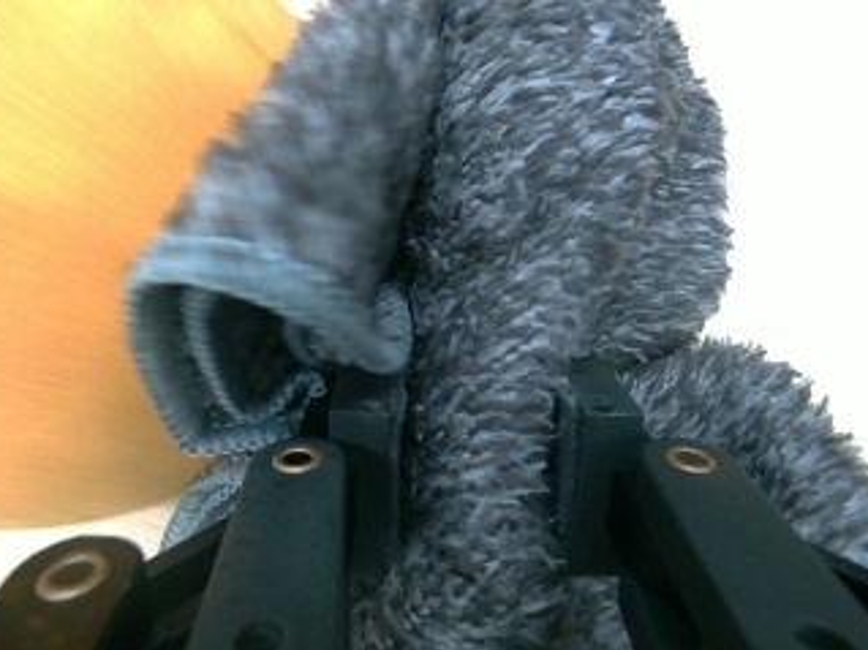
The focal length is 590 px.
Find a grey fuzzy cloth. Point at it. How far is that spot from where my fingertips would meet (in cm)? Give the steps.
Where the fingertips would meet: at (454, 360), depth: about 11.2 cm
Grey fuzzy cloth: at (461, 180), depth: about 8.4 cm
Ahead = object depth - fingertip depth = 8.4 - 11.2 = -2.8 cm
Right of the fingertips: about -0.1 cm
Down from the fingertips: about -2.7 cm
Distance = sqrt(ahead^2 + right^2 + down^2) = sqrt((-2.8)^2 + (-0.1)^2 + (-2.7)^2) = 3.9 cm
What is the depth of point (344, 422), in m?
0.07
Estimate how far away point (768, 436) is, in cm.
9.2
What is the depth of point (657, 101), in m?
0.09
